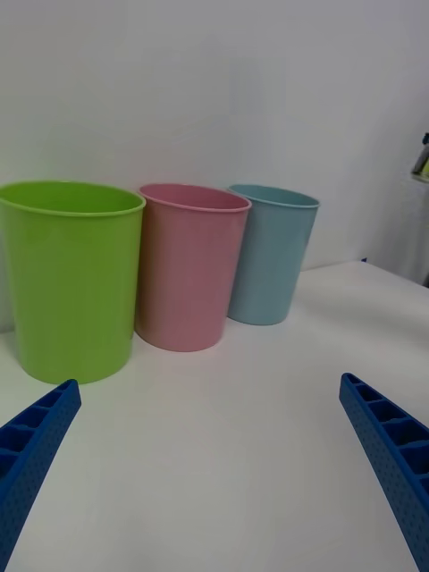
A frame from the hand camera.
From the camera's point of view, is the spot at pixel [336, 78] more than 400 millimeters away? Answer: Yes.
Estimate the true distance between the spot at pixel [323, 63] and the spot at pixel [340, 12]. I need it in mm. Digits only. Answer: 87
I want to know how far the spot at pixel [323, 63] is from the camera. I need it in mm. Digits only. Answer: 677
